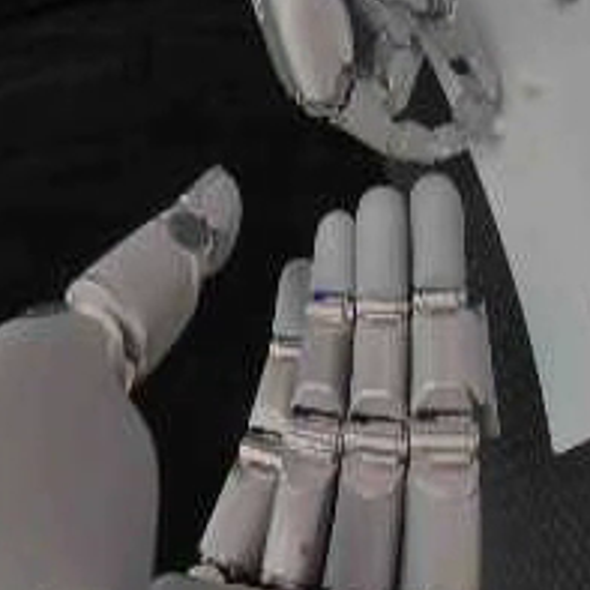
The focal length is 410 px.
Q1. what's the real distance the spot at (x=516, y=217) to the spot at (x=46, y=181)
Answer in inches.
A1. They're about 35 in apart.

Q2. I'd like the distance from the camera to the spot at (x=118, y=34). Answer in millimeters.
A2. It's roughly 1062 mm from the lens.

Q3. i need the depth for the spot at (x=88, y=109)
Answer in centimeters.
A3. I'd estimate 91 cm.

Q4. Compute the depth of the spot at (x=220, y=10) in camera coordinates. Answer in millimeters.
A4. It's about 1124 mm away.

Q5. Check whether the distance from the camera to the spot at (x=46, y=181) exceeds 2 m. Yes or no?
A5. No

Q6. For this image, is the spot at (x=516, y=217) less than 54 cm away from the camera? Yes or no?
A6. Yes

